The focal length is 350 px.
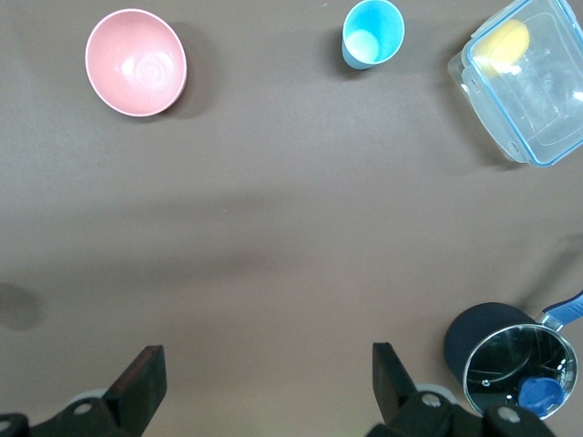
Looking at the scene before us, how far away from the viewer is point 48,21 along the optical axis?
0.505 m

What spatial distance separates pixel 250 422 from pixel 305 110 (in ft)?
1.804

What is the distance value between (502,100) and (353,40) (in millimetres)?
221

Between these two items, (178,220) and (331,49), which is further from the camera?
(178,220)

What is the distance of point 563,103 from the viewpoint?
474 millimetres

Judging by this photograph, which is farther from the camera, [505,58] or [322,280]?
[322,280]

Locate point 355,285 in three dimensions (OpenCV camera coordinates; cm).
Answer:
(10.3, 10.8, 58.2)

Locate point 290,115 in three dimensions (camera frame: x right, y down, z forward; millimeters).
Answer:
(-5, -158, 530)

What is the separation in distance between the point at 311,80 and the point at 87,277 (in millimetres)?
478

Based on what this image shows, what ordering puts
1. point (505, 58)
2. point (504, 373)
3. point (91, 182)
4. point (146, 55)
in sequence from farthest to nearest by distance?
point (504, 373) > point (91, 182) > point (146, 55) > point (505, 58)

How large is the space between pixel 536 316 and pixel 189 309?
591 mm

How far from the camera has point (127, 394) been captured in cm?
11.6

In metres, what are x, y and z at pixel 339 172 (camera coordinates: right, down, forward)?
(0.071, -0.073, 0.547)

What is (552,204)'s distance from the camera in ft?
1.830

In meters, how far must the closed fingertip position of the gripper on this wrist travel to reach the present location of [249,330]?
0.456

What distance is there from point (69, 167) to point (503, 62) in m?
0.644

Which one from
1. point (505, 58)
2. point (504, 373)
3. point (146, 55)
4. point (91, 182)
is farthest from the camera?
point (504, 373)

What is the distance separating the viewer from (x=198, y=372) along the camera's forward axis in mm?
612

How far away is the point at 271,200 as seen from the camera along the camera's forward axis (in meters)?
0.554

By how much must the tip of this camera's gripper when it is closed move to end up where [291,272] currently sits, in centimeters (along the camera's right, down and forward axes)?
(0.7, 2.7, 41.4)

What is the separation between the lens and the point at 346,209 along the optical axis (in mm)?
558

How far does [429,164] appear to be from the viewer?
54.5 cm

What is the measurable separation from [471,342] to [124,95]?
627mm

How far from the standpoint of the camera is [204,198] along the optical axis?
55.3 centimetres

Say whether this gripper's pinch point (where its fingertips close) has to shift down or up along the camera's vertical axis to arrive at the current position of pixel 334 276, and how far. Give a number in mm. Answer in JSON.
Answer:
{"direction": "down", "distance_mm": 33}

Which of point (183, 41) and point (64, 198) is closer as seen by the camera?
point (183, 41)

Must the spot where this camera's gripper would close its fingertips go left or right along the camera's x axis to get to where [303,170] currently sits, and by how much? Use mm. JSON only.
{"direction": "right", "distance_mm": 27}
